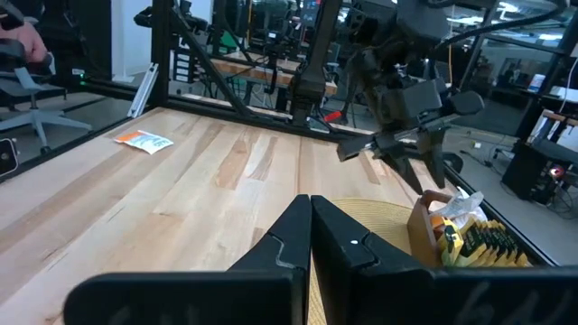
Question: which of point (x=237, y=132) and point (x=545, y=195) does the camera see from farther away
Answer: point (x=545, y=195)

Question: I'm checking: point (x=214, y=256) further than 20 in from the camera?
Answer: no

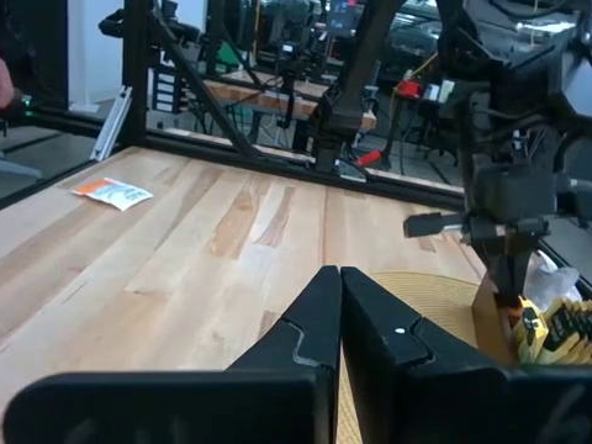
Question: which of point (x=167, y=300) and point (x=270, y=20) does the camera see from farther away
Answer: point (x=270, y=20)

Question: I'm checking: point (x=318, y=265) further than 10 in from the camera?
Answer: yes

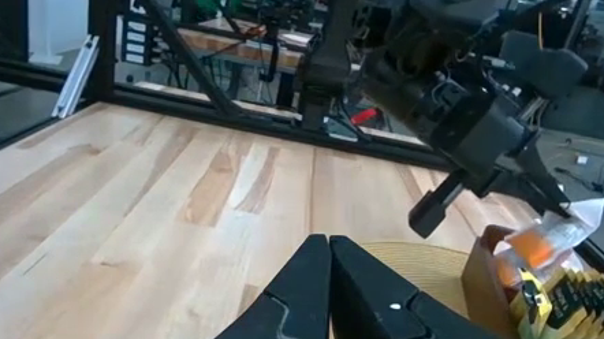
Question: I'm checking: point (x=43, y=319) further than 5.3 in from the camera?
Answer: yes

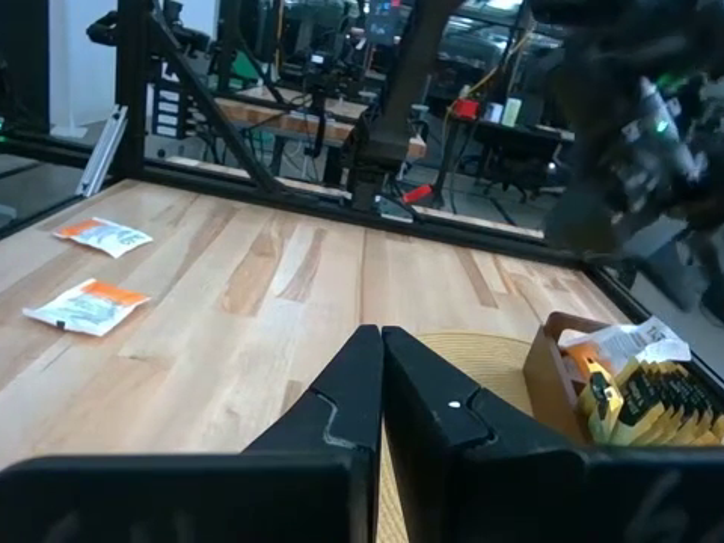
Question: I'm checking: point (x=637, y=495) further than 2 in from the camera?
Answer: no

